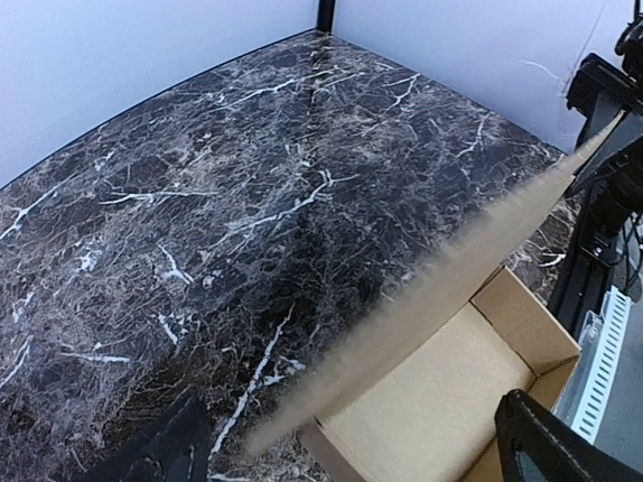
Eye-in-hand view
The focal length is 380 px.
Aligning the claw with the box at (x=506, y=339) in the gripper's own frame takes 0.125 m to the right and 0.121 m down.
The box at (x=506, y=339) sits 0.234 m from the gripper's fingertips.
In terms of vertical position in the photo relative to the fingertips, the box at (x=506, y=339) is further up.
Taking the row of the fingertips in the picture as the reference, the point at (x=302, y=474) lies below it.
